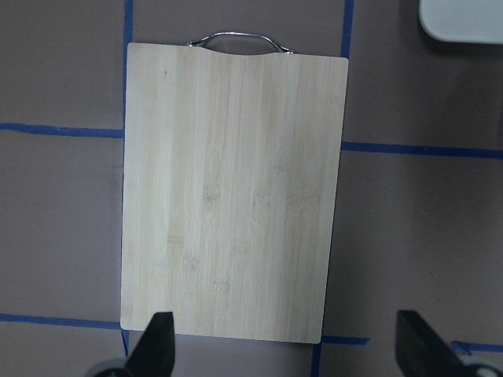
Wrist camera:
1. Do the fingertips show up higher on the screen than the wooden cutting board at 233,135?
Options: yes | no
no
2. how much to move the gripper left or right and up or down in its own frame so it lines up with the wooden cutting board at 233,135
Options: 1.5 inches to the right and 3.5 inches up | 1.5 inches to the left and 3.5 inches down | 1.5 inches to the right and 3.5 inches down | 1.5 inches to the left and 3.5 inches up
1.5 inches to the left and 3.5 inches up
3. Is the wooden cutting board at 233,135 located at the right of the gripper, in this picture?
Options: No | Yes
No
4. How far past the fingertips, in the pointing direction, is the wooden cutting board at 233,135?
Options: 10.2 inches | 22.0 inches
10.2 inches
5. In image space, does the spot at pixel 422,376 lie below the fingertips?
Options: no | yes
yes
